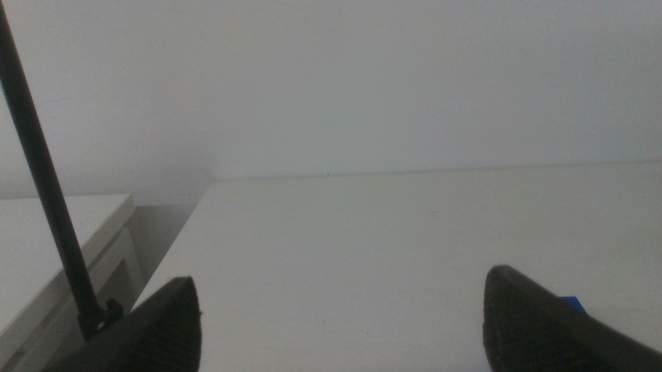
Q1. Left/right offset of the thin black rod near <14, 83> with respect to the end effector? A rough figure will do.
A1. Left 10 in.

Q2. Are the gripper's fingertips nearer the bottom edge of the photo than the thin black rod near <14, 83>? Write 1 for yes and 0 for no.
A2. 1.

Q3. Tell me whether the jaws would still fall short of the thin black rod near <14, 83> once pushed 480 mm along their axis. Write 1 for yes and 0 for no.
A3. 0

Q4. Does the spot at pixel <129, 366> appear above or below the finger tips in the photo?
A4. Below.

